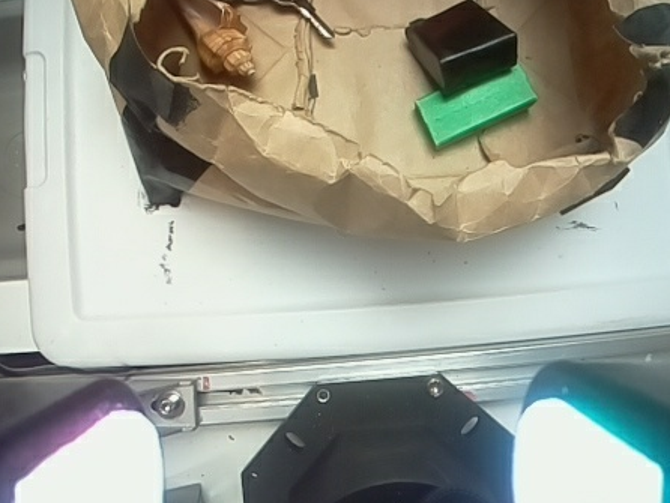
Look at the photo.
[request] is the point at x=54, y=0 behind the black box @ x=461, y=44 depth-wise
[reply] Yep
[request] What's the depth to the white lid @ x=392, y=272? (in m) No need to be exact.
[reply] About 0.28 m
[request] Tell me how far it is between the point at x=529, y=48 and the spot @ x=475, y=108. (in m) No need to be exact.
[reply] About 0.06 m
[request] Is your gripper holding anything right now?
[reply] No, nothing can be seen held between the gripper's fingers.
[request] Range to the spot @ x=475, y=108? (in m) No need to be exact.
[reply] About 0.27 m
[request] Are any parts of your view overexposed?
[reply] Yes, there are bright washed-out areas in the two bottom corners.
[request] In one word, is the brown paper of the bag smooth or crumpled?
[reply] Crumpled
